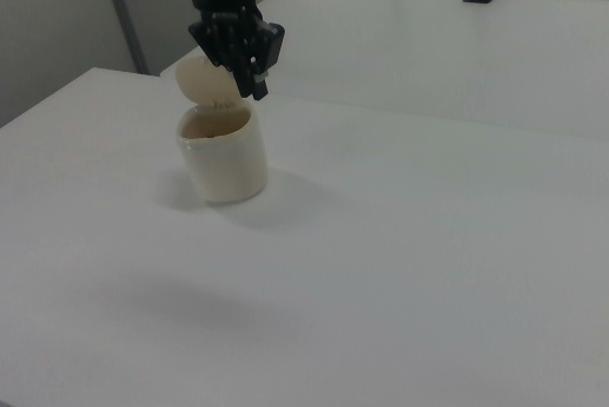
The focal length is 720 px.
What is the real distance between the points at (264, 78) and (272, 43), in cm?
6.8
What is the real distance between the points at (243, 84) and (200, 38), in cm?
7.5
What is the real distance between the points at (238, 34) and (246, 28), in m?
0.013
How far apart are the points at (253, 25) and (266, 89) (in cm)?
9.5
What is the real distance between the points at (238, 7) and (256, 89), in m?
0.109
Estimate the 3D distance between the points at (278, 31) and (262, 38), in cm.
2.1
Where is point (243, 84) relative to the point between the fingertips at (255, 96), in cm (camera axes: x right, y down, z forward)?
-1.3, -1.4, -0.8
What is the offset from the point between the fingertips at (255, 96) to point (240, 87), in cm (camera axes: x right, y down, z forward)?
-1.6, -0.9, -1.1
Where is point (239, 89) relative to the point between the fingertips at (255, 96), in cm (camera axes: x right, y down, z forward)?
-1.8, -0.8, -0.9
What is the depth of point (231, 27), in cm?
82.5
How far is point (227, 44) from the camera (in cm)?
85.7
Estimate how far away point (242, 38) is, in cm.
83.6
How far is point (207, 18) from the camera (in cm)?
85.0
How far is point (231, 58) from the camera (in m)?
0.868
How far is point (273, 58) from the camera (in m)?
0.856
